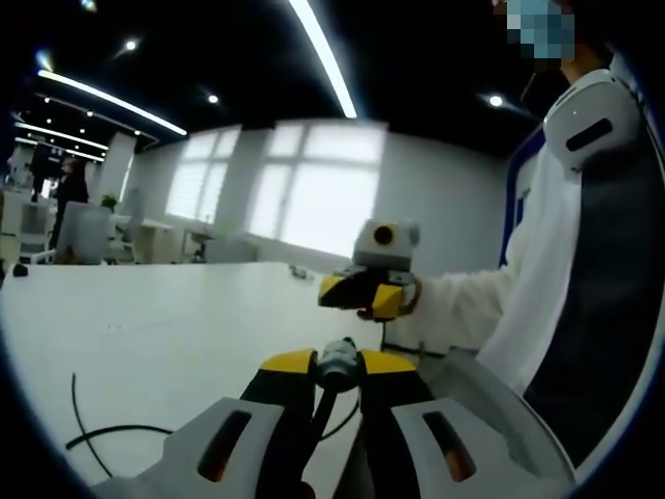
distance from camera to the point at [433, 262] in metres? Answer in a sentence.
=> That's 2.28 m.
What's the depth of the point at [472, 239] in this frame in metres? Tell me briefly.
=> About 2.16 m.
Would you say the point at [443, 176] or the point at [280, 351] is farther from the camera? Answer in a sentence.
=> The point at [443, 176] is further away.
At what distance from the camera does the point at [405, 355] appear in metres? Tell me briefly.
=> About 2.22 m from the camera.
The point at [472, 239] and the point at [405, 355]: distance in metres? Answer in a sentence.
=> They're about 1.52 m apart.
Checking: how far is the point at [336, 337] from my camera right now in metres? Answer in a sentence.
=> It's about 0.74 m away.
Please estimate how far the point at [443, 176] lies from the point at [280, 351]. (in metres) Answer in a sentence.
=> I get 2.49 m.
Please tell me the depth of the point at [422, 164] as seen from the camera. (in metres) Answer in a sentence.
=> The depth is 2.31 m.
